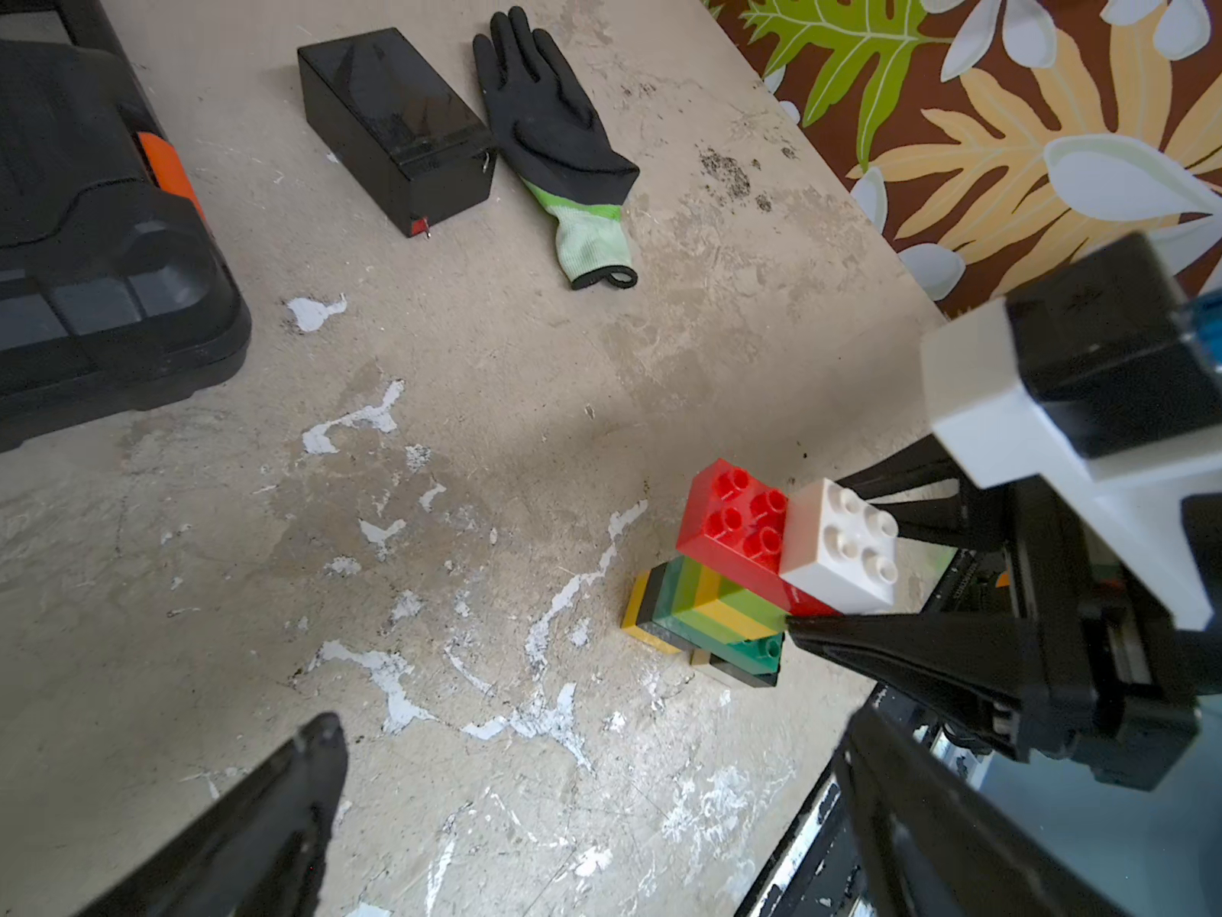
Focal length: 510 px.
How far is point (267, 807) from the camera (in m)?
0.074
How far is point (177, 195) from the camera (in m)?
0.220
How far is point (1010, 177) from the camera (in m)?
0.520
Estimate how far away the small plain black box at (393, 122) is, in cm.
31.0
